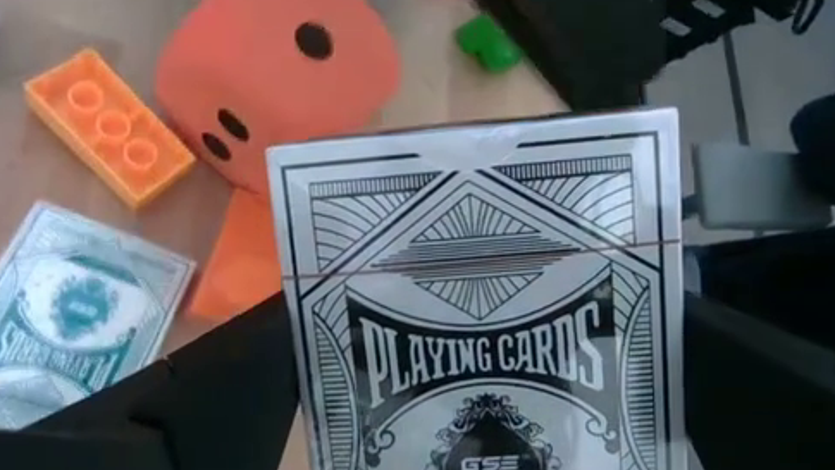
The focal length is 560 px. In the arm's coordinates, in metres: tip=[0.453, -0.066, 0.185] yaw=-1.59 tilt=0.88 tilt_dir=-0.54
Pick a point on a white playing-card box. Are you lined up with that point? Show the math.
White playing-card box: at (481, 305)
Going straight down, the gripper lands at: (474, 304)
Error right in the picture ≈ -0.012 m
Error up in the picture ≈ -0.004 m
Picture right, in the arm's axes = (cos(yaw), sin(yaw)) = (cos(-1.59), sin(-1.59)) = (-0.019, -1.000)
Picture up, in the arm's axes = (-sin(yaw), cos(yaw)) = (1.000, -0.019)
Move = error right × picture right + error up × picture up = -0.012 × (-0.019, -1.000) + (-0.004) × (1.000, -0.019) = (-0.004, 0.012) m
Goal = tip + move = (0.453, -0.066) + (-0.004, 0.012) = (0.449, -0.054) m
Distance to move = √((-0.004)² + 0.012²) = 0.013 m
Lined up (within 0.02 m)? 0.013 < 0.02, so yes
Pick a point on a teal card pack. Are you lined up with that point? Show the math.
Teal card pack: at (49, 321)
Going straight down, the gripper lands at: (474, 304)
Error right in the picture ≈ -0.078 m
Error up in the picture ≈ 0.015 m, ignoring height (the point only appears below the landing spot because of the viewpoint)
Picture right, in the arm's axes = (cos(yaw), sin(yaw)) = (cos(-1.59), sin(-1.59)) = (-0.019, -1.000)
Picture up, in the arm's axes = (-sin(yaw), cos(yaw)) = (1.000, -0.019)
Move = error right × picture right + error up × picture up = -0.078 × (-0.019, -1.000) + 0.015 × (1.000, -0.019) = (0.016, 0.078) m
Goal = tip + move = (0.453, -0.066) + (0.016, 0.078) = (0.469, 0.012) m
Distance to move = √(0.016² + 0.078²) = 0.080 m
Lined up (within 0.02 m)? 0.080 ≥ 0.02, so no
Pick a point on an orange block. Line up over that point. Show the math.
Orange block: at (109, 124)
Going straight down, the gripper lands at: (474, 304)
Error right in the picture ≈ -0.074 m
Error up in the picture ≈ 0.099 m
Picture right, in the arm's axes = (cos(yaw), sin(yaw)) = (cos(-1.59), sin(-1.59)) = (-0.019, -1.000)
Picture up, in the arm's axes = (-sin(yaw), cos(yaw)) = (1.000, -0.019)
Move = error right × picture right + error up × picture up = -0.074 × (-0.019, -1.000) + 0.099 × (1.000, -0.019) = (0.100, 0.072) m
Goal = tip + move = (0.453, -0.066) + (0.100, 0.072) = (0.553, 0.006) m
Distance to move = √(0.100² + 0.072²) = 0.123 m
Lined up before the move (within 0.02 m)? 0.123 ≥ 0.02, so no
